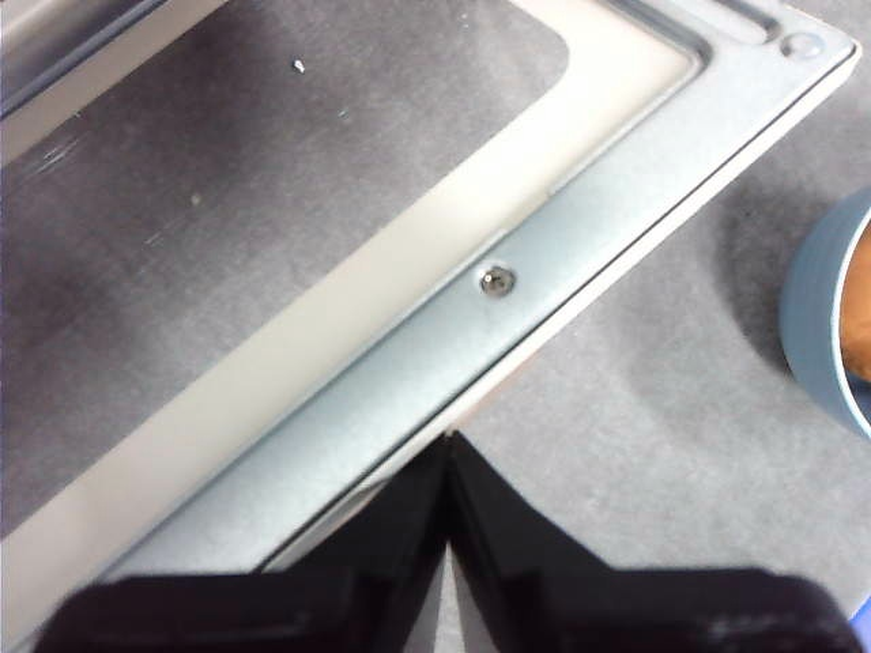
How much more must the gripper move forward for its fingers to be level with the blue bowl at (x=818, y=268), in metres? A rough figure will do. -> 0.14 metres.
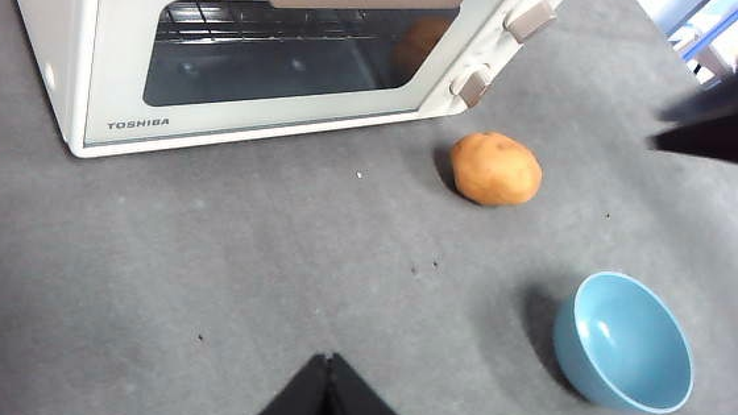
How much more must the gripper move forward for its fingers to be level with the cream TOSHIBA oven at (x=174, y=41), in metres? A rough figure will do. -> 0.25 metres.
